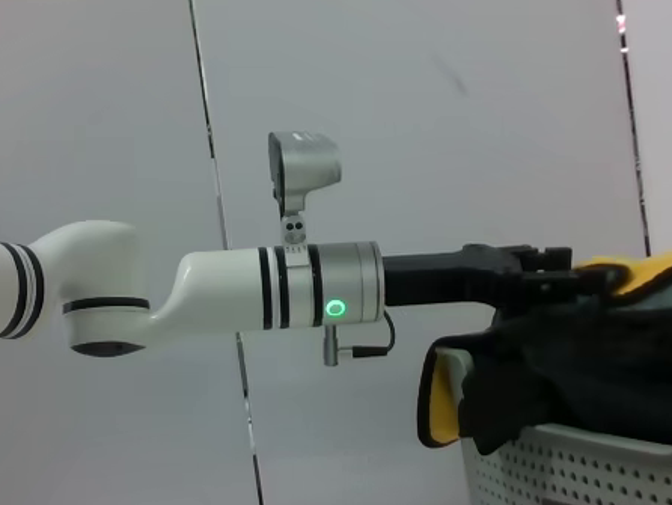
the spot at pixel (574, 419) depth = 48.9 cm
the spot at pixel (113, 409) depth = 80.4 cm
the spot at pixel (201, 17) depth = 82.5 cm
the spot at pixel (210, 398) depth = 82.1 cm
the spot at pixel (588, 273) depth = 60.4 cm
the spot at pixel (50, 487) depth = 79.0 cm
